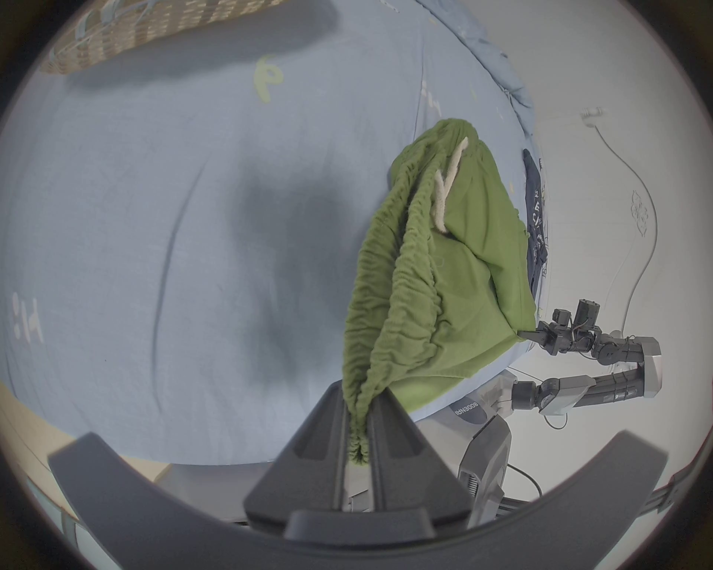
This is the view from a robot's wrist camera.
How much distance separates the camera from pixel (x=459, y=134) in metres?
roughly 0.159 metres
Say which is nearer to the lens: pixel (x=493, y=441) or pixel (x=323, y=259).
pixel (x=323, y=259)
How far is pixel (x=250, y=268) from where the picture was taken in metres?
roughly 0.098 metres
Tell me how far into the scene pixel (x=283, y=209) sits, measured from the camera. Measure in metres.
roughly 0.105 metres
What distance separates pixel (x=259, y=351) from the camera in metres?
roughly 0.102 metres
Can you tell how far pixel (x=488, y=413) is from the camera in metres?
roughly 0.256 metres
